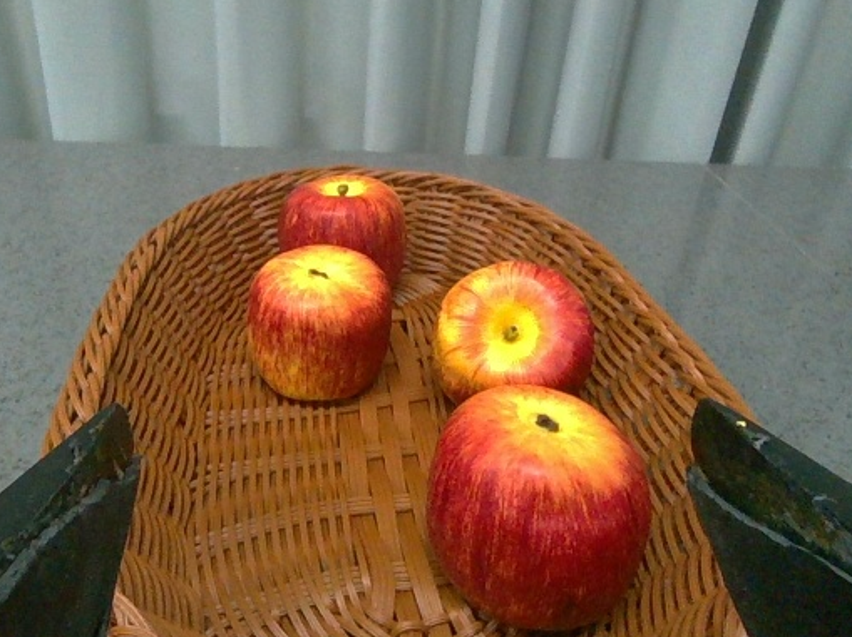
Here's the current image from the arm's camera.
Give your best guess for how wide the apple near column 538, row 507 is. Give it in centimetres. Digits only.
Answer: 6.6
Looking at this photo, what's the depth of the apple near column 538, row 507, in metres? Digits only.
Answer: 0.188
